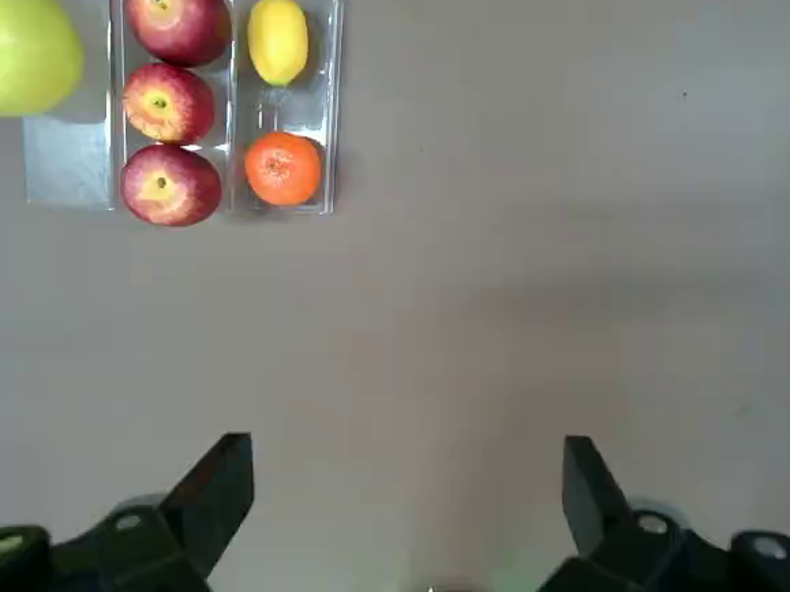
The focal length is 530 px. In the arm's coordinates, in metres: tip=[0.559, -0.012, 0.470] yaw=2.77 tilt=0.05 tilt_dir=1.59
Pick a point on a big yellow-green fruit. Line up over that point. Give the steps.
Big yellow-green fruit: pixel (41, 47)
Spot straight below the gripper: (431, 247)
Gap right in the image: about -0.284 m
Gap up in the image: about 0.178 m
Image right, in the arm's axes = (cos(yaw), sin(yaw)) = (cos(2.77), sin(2.77)) = (-0.932, 0.363)
Image up, in the arm's axes = (-sin(yaw), cos(yaw)) = (-0.363, -0.932)
Move = gap right * image right + gap up * image up = -0.284 * (-0.932, 0.363) + 0.178 * (-0.363, -0.932) = (0.200, -0.269) m
Target = tip + move = (0.559, -0.012) + (0.200, -0.269) = (0.759, -0.281) m
Distance to move = sqrt(0.200^2 + (-0.269)^2) = 0.335 m
Lined up before moving (within 0.02 m)? 0.335 >= 0.02, so no
